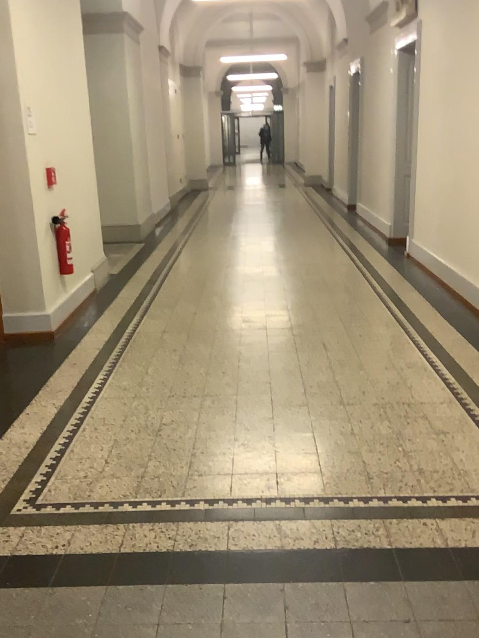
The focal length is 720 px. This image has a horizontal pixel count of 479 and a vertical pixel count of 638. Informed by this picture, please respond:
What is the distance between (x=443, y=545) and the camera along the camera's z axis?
2.64 m

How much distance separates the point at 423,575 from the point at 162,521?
3.36 ft

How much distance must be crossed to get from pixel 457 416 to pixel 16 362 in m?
2.85

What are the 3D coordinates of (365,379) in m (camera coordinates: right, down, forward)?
(0.77, 0.37, 4.39)

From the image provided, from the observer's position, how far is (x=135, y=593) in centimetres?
243

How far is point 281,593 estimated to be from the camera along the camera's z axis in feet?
7.88

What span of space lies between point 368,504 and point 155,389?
176 centimetres

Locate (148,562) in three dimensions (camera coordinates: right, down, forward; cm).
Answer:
(-33, 88, 260)

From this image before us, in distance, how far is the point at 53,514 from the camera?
295cm

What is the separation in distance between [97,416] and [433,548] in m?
2.01

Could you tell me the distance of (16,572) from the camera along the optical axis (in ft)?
8.37

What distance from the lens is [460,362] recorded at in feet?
15.0

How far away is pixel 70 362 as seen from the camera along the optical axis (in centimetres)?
485

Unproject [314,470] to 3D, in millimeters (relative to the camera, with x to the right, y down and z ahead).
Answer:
(341, 688, 3253)

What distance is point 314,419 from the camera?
12.5 feet

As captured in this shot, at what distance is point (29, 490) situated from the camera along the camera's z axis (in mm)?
3143
